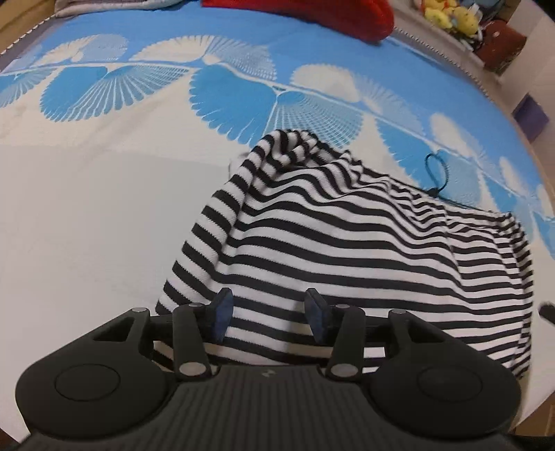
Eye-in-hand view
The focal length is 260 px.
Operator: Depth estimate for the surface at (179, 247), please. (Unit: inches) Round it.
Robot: 9
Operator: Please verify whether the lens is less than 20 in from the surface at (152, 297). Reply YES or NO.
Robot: YES
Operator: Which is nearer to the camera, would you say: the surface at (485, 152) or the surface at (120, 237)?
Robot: surface at (120, 237)
